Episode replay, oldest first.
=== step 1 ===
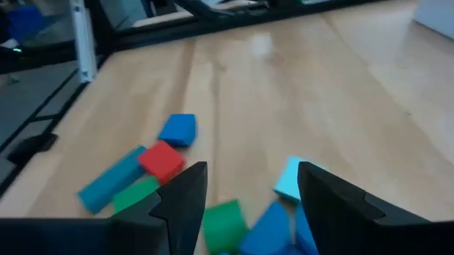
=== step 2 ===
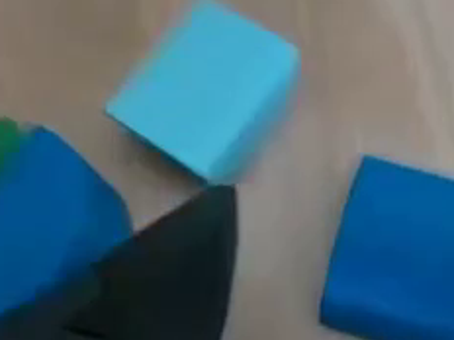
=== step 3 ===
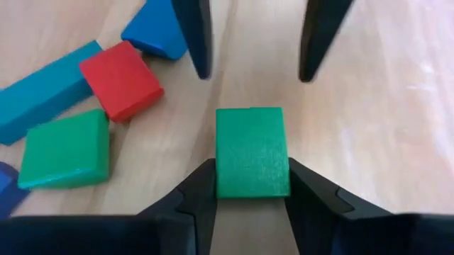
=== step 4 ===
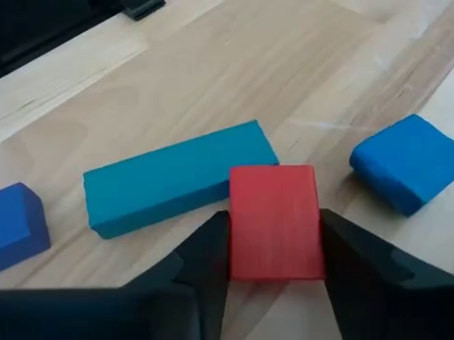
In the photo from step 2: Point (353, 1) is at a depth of one hundred sixty-five millimetres.
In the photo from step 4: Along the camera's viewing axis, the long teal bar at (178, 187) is one hundred twelve millimetres out.
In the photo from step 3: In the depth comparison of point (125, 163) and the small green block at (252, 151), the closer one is the small green block at (252, 151).
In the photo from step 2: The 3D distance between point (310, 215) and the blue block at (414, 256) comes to twenty-nine millimetres.
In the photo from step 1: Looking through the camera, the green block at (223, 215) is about one hundred seventy-two millimetres away.
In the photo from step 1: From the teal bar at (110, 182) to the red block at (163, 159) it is fifty-three millimetres.
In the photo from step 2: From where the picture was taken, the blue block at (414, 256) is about one hundred twenty-six millimetres away.
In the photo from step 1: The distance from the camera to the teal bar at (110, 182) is two hundred eighteen millimetres.
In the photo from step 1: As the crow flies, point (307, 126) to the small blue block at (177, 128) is one hundred thirty-three millimetres.
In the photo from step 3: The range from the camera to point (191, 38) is eighty-seven millimetres.
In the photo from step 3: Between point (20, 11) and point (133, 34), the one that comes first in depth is point (133, 34).
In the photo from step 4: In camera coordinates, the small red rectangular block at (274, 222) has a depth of ninety-eight millimetres.
